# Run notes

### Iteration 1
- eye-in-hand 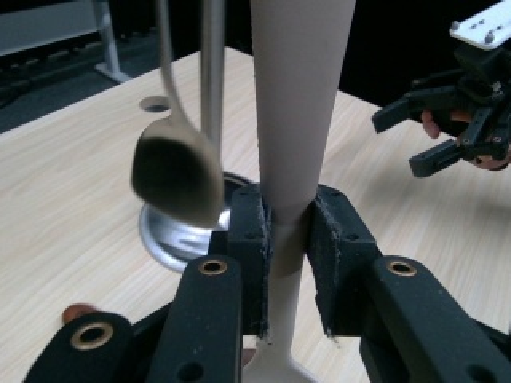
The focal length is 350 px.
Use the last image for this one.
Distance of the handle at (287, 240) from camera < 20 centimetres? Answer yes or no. Yes.

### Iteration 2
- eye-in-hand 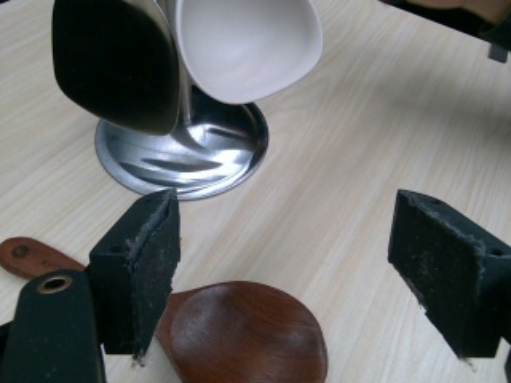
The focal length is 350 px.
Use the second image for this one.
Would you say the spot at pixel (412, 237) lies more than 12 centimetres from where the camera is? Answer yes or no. No.
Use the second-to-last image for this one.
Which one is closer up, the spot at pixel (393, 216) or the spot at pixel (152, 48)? spot at pixel (393, 216)

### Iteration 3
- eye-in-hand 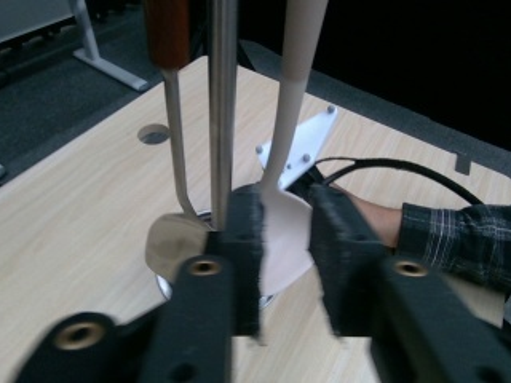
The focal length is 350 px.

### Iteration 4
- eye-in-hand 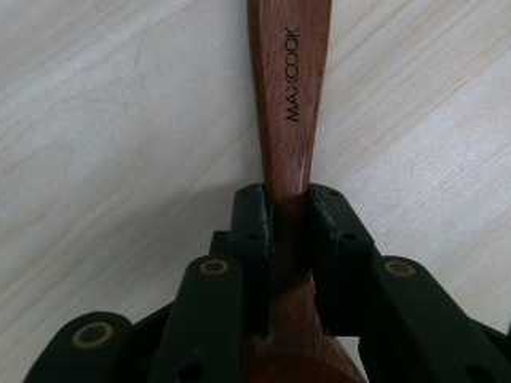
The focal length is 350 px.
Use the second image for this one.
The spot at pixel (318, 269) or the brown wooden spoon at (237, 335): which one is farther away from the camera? spot at pixel (318, 269)
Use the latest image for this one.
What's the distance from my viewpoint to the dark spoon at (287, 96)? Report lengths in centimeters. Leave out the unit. 8.6
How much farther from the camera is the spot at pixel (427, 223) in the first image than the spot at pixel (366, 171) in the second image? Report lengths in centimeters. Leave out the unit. 10.2
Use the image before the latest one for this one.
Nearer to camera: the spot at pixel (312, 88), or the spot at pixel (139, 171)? spot at pixel (139, 171)
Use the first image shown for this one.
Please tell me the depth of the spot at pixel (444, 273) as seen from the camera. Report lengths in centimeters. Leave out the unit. 35.6
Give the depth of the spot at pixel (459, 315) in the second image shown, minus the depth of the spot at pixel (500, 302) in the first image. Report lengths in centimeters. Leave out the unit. -26.5
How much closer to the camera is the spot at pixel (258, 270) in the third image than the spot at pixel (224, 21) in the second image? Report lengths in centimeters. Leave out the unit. 10.6
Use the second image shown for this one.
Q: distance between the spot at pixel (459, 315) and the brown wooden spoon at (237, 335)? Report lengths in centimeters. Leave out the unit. 14.6
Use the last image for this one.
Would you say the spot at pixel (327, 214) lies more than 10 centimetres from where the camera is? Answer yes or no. No.
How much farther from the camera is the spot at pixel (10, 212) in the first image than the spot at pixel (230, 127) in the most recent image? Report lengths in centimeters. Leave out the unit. 24.6
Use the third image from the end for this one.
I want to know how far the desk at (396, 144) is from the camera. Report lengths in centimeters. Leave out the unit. 32.6
